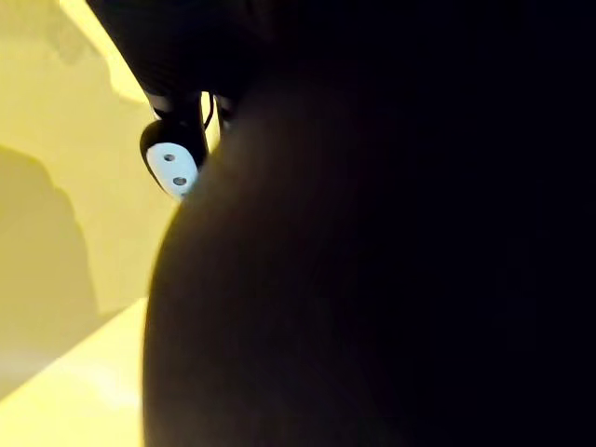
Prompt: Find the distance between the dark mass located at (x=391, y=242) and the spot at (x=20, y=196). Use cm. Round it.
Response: Approx. 13 cm.

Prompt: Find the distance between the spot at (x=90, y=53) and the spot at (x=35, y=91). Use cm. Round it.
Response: Approx. 3 cm.

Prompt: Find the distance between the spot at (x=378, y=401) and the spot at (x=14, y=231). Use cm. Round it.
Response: Approx. 14 cm.

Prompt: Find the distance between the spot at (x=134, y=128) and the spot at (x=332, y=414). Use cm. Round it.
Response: Approx. 15 cm.

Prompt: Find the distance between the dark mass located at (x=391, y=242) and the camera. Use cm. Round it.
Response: Approx. 4 cm.

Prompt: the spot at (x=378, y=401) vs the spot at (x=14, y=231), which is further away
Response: The spot at (x=14, y=231).

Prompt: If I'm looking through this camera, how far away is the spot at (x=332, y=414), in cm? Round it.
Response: Approx. 4 cm.

